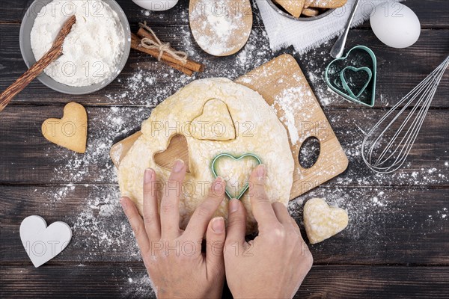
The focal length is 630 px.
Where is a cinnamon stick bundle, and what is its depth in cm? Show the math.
Location: (164, 55)
Edge pixels: (131, 35), (202, 71)
Size in pixels = sqrt((202 - 131)**2 + (71 - 35)**2) = 80 px
Physical size ~ 8.9 cm
Distance = focal length * physical size / size in pixels = 630 * 8.9 / 80 = 70.1 cm
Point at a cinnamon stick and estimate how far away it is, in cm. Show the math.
Location: (170, 57)
Edge pixels: (137, 32), (202, 71)
Size in pixels = sqrt((202 - 137)**2 + (71 - 32)**2) = 76 px
Physical size ~ 8.5 cm
Distance = focal length * physical size / size in pixels = 630 * 8.5 / 76 = 70.5 cm
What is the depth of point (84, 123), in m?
0.716
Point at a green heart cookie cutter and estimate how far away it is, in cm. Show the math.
Location: (343, 81)
Edge pixels: (351, 101), (361, 45)
Size in pixels = sqrt((361 - 351)**2 + (101 - 45)**2) = 57 px
Physical size ~ 6.3 cm
Distance = focal length * physical size / size in pixels = 630 * 6.3 / 57 = 69.6 cm
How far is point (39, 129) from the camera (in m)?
0.723
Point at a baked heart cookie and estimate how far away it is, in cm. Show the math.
Location: (68, 128)
Edge pixels: (55, 143), (84, 109)
Size in pixels = sqrt((84 - 55)**2 + (143 - 109)**2) = 45 px
Physical size ~ 5.1 cm
Distance = focal length * physical size / size in pixels = 630 * 5.1 / 45 = 71.4 cm
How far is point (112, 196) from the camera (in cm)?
72.5
